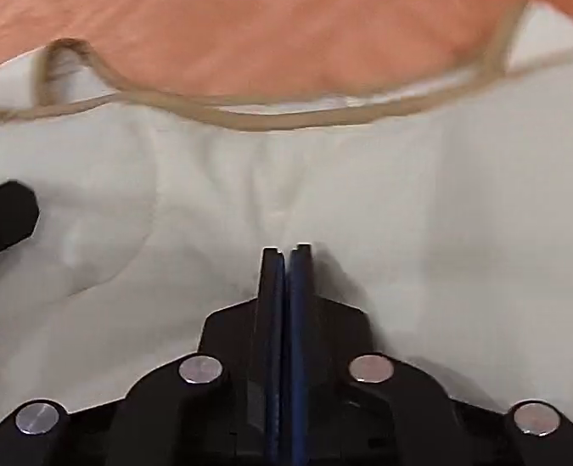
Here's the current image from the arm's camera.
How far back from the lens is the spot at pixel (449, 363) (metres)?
The spot at pixel (449, 363) sits about 0.100 metres away.
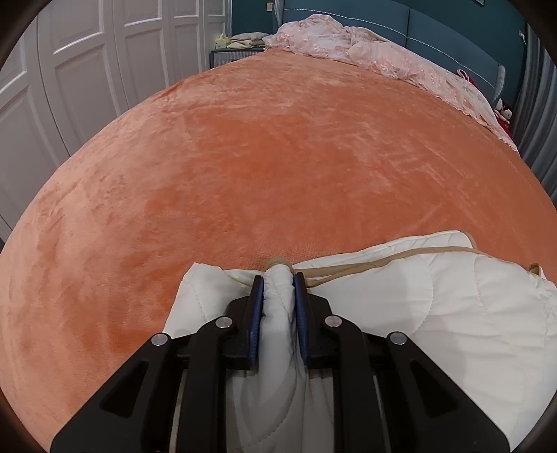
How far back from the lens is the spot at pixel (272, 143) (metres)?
The spot at pixel (272, 143) sits about 0.221 metres away.
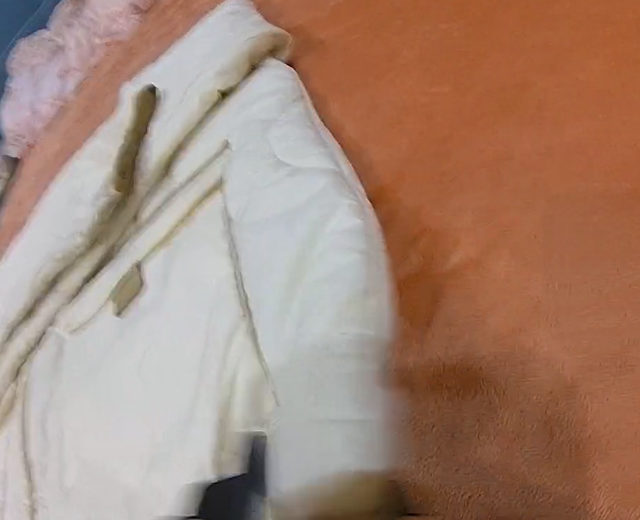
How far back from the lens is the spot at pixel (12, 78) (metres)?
The spot at pixel (12, 78) sits about 1.252 metres away.
